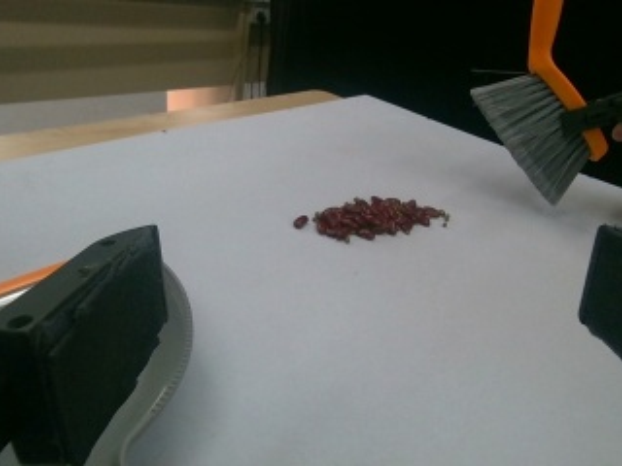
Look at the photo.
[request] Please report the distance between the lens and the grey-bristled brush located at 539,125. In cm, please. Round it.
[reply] About 40 cm.
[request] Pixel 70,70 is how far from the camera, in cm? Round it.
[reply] About 136 cm.
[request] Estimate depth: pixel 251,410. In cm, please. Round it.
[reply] About 20 cm.
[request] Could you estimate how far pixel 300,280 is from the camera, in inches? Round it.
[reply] About 11 in.
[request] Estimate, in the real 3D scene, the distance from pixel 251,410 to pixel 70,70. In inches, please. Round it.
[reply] About 59 in.
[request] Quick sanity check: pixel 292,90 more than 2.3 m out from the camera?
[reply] No.
